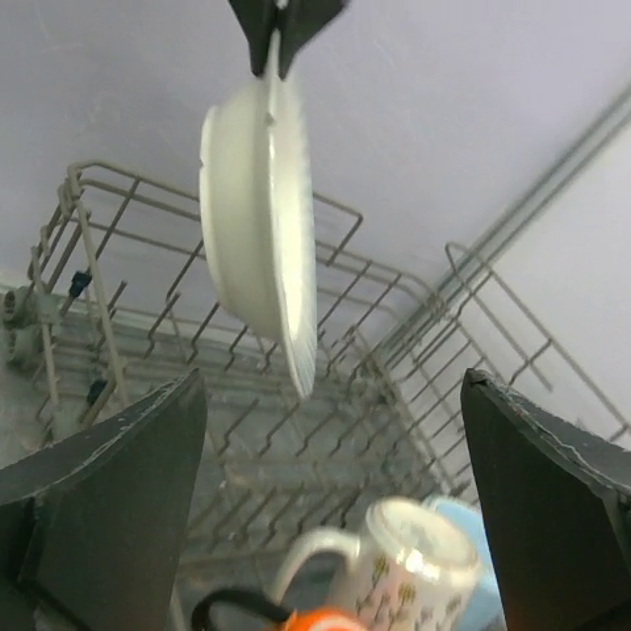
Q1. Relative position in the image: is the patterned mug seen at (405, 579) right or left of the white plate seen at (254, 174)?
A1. right

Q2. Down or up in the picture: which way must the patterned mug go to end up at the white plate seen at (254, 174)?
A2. up

